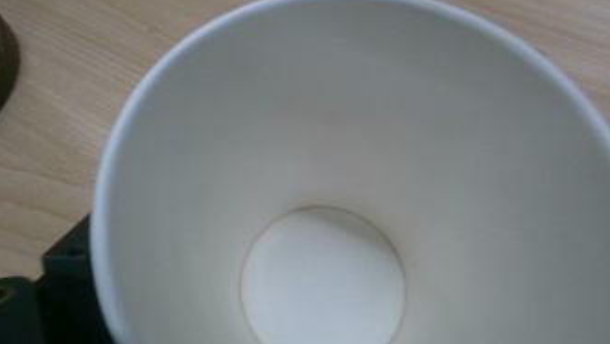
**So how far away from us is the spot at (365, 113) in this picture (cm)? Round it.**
roughly 9 cm

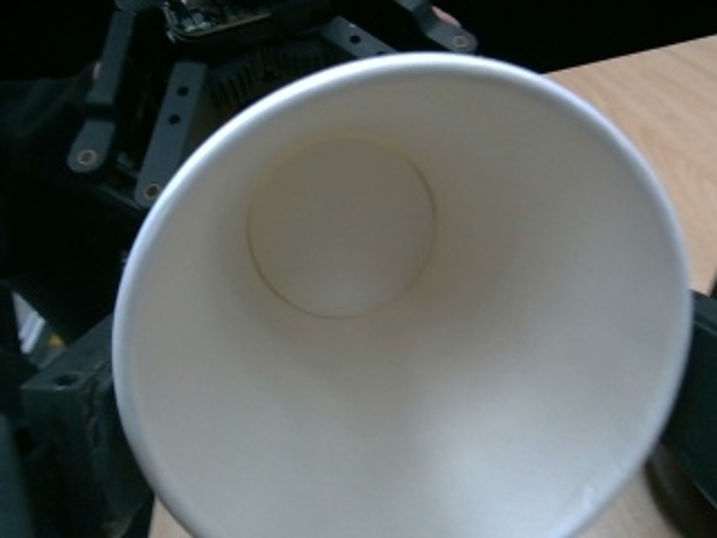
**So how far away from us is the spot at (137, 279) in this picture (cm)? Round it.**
roughly 5 cm

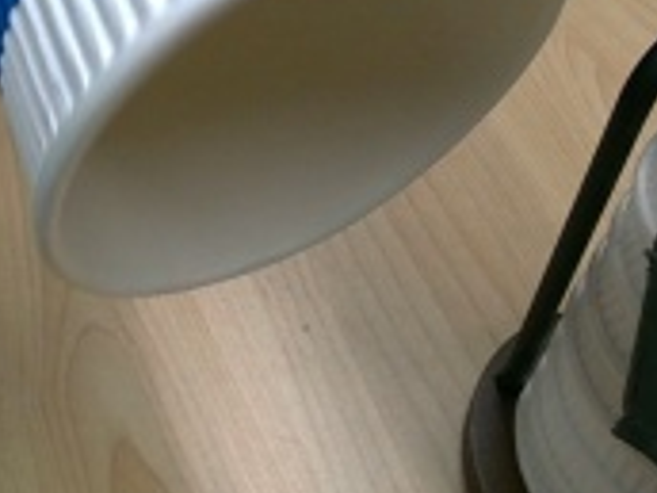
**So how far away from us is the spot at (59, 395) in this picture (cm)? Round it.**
roughly 24 cm

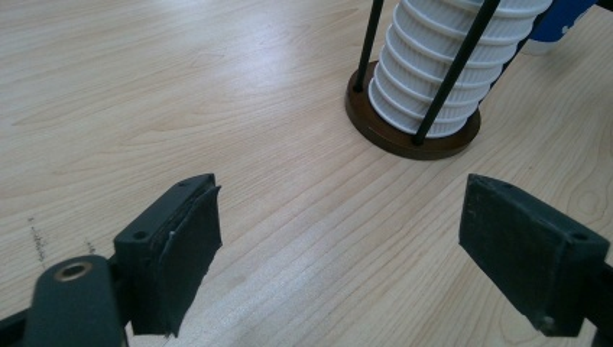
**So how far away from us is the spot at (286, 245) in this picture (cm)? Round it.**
roughly 18 cm

